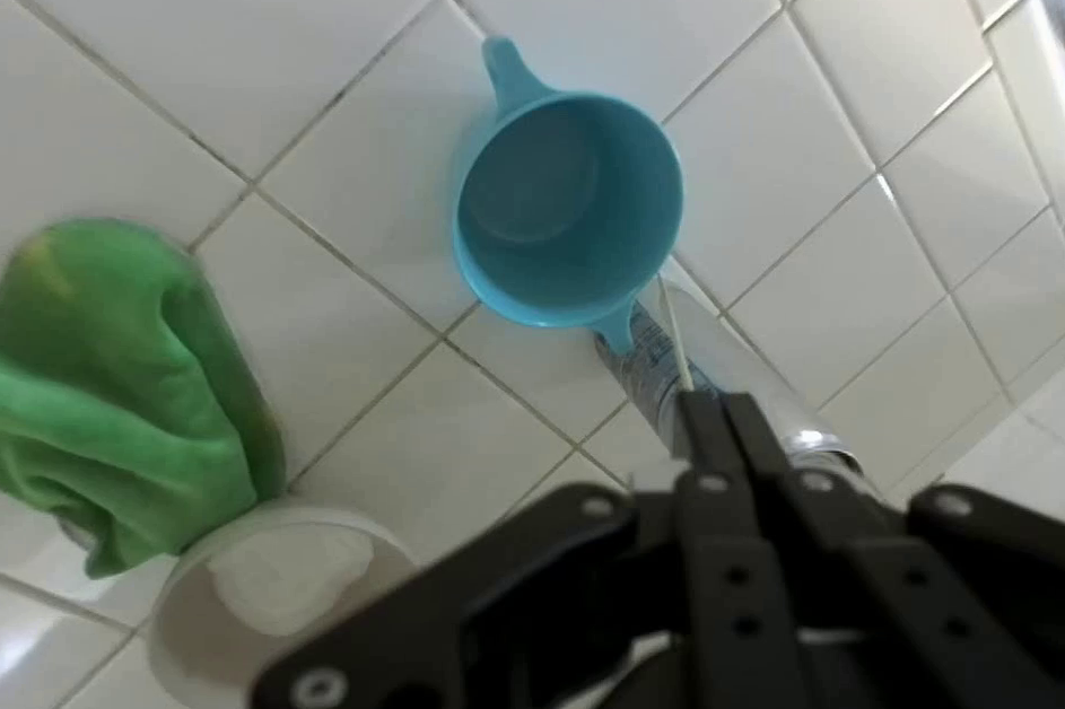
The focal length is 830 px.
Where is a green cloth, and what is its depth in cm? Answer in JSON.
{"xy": [94, 406], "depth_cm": 33.8}
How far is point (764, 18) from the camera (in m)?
0.38
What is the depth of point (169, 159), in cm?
32.8
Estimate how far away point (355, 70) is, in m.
0.33
